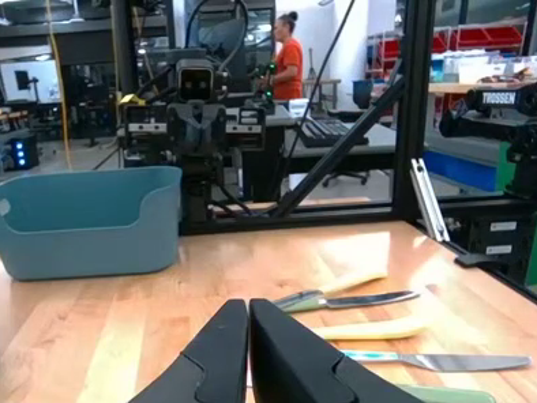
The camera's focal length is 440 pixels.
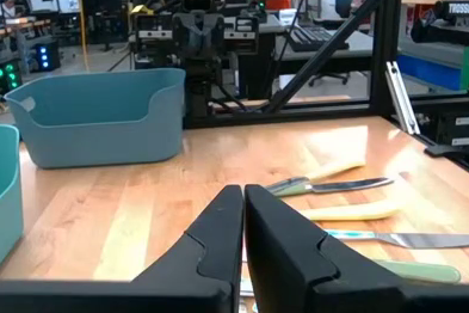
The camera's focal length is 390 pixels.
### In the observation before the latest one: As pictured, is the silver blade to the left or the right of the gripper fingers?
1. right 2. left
1.

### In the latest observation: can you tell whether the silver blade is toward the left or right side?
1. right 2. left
1.

